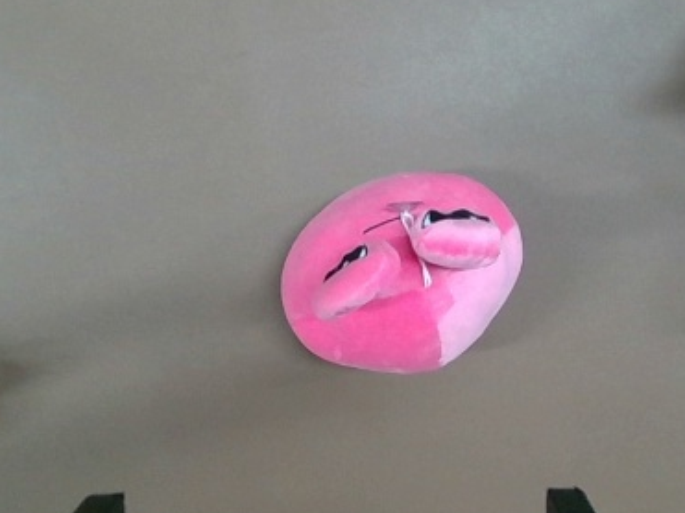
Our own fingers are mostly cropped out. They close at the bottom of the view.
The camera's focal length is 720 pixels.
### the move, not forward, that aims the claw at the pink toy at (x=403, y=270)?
2.6 cm right / 0.8 cm up

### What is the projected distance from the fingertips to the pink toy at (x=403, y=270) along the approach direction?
Approx. 30.1 cm

